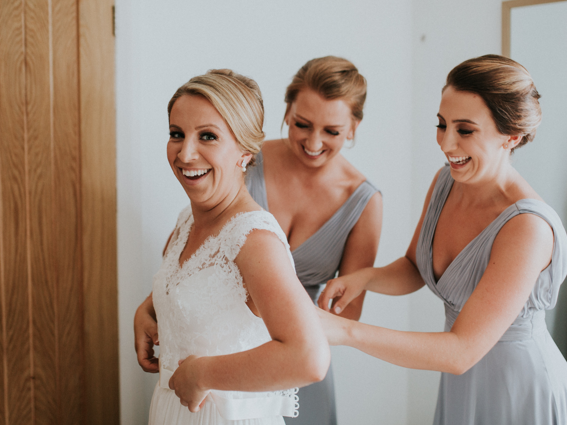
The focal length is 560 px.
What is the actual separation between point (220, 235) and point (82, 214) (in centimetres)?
87

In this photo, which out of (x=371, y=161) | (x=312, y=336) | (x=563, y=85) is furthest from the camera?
(x=371, y=161)

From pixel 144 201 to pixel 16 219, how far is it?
43 cm

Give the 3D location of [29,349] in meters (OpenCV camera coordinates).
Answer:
(-0.87, 0.47, 1.93)

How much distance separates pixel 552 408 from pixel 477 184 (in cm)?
63

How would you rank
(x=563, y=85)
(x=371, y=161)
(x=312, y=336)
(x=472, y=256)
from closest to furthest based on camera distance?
(x=312, y=336) < (x=472, y=256) < (x=563, y=85) < (x=371, y=161)

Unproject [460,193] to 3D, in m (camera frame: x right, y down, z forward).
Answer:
(0.52, -0.06, 1.68)

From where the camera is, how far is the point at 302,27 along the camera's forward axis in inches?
96.9

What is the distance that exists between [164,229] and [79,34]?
0.75m

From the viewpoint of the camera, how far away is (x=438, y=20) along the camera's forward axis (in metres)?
2.84

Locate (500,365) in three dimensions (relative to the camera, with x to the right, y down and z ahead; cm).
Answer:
(59, 42, 158)

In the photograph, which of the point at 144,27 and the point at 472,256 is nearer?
the point at 472,256

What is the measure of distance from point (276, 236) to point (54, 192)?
1.04 m

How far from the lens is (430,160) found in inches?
115

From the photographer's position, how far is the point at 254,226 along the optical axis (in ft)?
4.01

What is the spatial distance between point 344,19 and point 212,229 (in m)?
1.66

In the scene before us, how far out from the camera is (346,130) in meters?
1.84

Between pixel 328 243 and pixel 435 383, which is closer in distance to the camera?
pixel 328 243

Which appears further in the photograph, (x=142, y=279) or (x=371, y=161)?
(x=371, y=161)

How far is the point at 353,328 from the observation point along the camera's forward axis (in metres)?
1.30

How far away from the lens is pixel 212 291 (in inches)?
50.3

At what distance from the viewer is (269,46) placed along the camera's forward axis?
7.69ft

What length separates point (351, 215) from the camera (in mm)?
1909
